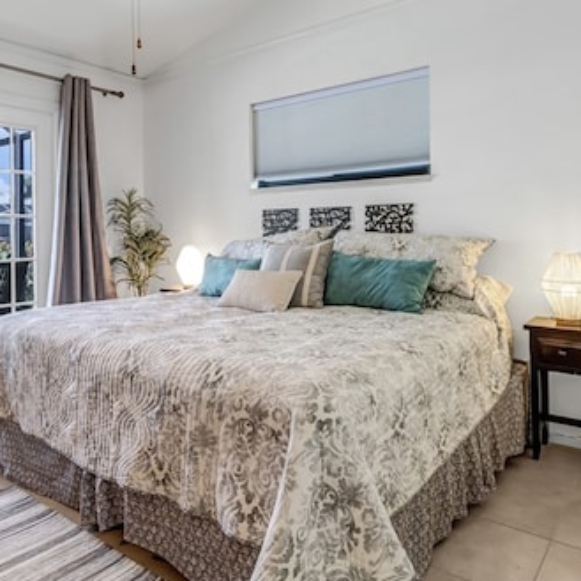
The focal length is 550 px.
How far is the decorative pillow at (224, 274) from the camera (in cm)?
338.0
